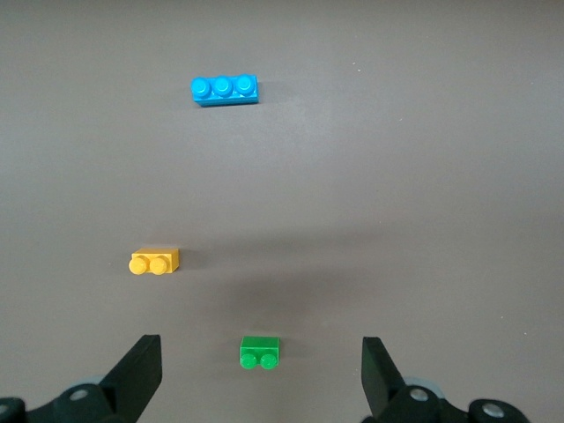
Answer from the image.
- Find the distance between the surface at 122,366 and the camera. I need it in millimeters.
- 122 millimeters
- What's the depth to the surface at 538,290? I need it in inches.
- 23.1 inches
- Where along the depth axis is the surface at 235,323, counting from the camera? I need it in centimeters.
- 59.1 centimeters
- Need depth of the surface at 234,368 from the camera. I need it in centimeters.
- 60.3 centimeters
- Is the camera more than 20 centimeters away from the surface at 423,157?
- Yes
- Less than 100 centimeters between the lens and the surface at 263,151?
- Yes
